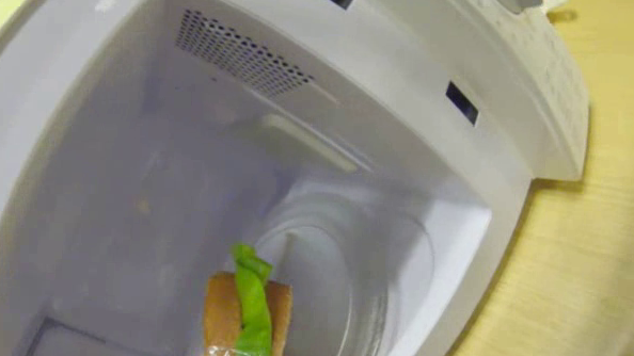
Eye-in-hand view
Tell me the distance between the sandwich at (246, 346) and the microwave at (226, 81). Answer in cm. 13.9 centimetres.
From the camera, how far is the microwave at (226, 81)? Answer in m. 0.163 metres.
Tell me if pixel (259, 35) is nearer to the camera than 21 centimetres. Yes.
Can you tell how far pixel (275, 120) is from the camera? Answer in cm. 19.7 centimetres.
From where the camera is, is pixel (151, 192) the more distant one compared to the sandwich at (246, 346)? Yes.
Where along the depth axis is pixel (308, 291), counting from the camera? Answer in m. 0.234 metres.
